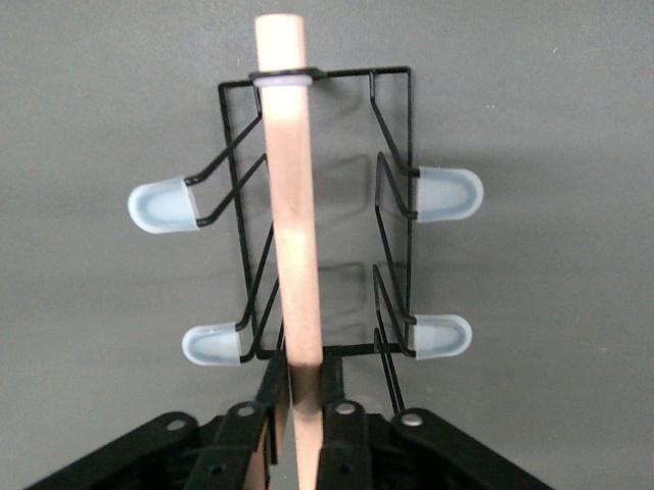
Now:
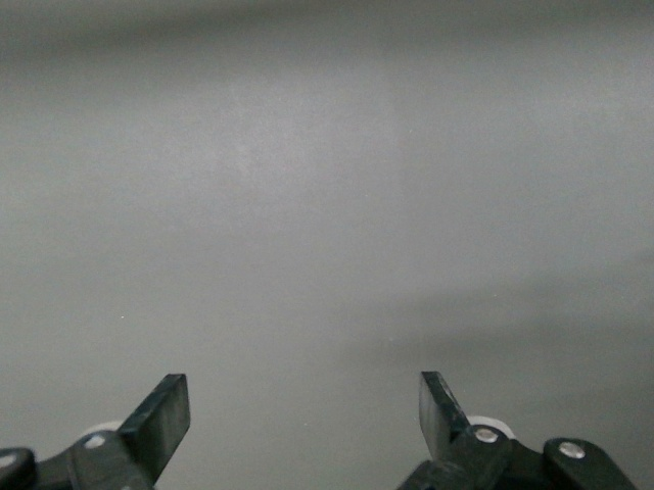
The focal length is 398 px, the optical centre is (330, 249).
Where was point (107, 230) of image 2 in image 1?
out of view
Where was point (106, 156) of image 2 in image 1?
out of view
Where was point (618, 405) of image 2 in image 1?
out of view
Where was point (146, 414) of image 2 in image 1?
on the gripper
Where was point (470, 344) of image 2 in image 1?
[542, 410]
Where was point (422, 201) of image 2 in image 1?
[534, 195]
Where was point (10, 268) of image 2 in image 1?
out of view
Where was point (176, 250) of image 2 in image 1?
[79, 225]
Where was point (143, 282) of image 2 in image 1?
[24, 271]
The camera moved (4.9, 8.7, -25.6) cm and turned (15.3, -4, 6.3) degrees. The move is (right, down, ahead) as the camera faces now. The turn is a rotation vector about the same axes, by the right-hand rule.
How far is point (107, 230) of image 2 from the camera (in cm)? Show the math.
In image 1: out of view, so can't triangulate
Estimated depth ≈ 58.3 cm
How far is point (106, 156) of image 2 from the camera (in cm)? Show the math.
In image 1: out of view, so can't triangulate
Estimated depth ≈ 57.1 cm
